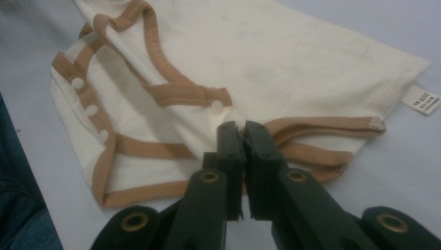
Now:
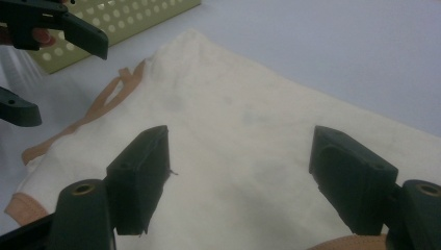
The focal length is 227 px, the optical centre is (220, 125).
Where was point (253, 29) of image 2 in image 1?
out of view
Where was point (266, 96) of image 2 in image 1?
[261, 15]
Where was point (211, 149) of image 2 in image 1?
[208, 55]
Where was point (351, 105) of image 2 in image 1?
[336, 25]
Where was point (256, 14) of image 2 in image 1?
out of view
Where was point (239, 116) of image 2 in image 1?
[235, 30]
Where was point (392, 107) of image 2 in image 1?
[373, 28]
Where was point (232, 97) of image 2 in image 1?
[229, 14]
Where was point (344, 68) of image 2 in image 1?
out of view
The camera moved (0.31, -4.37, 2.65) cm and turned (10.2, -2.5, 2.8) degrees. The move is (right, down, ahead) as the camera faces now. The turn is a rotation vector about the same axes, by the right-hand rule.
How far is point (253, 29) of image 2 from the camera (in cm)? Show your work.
Same point in image 1: out of view, so can't triangulate
Depth ≈ 30.4 cm
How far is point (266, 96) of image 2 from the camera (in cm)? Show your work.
Same point in image 1: (261, 15)
Lens distortion: small
Corrected for the turn = (261, 15) rotated by (-10.2, 2.5, -2.8) degrees = (264, 59)
Parallax in y = 59 − 96 = -37 px
Pixels from centre = 59 − 125 = -66 px
Depth = (focal length × move down − pixels from centre × move ahead) ÷ parallax = (227 × (-4.37) − (-66) × 2.65) ÷ (-37) = (-991.99 − (-174.9)) ÷ (-37) = -817.09 ÷ (-37) = 22.1 cm
